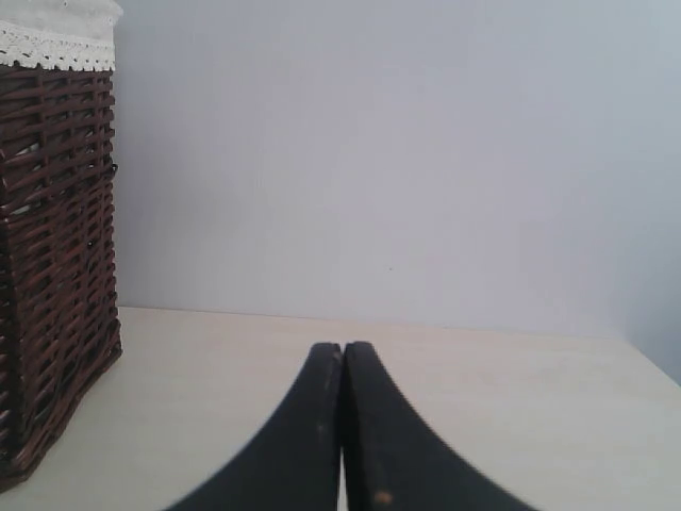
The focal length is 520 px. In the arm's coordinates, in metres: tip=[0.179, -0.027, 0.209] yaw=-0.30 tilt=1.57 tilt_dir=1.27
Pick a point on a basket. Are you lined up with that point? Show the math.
Basket: pixel (48, 257)
Going straight down, the gripper lands: below the image
Offset right in the image ≈ -0.209 m
Offset up in the image ≈ 0.270 m
Image right, in the arm's axes = (cos(yaw), sin(yaw)) = (cos(-0.30), sin(-0.30)) = (0.955, -0.296)
Image up, in the arm's axes = (-sin(yaw), cos(yaw)) = (0.296, 0.955)
Move = offset right × image right + offset up × image up = -0.209 × (0.955, -0.296) + 0.270 × (0.296, 0.955) = (-0.120, 0.320) m
Target = tip + move = (0.179, -0.027) + (-0.120, 0.320) = (0.059, 0.293) m
Distance to move = √((-0.120)² + 0.320²) = 0.342 m
Lined up (within 0.02 m)? 0.342 ≥ 0.02, so no
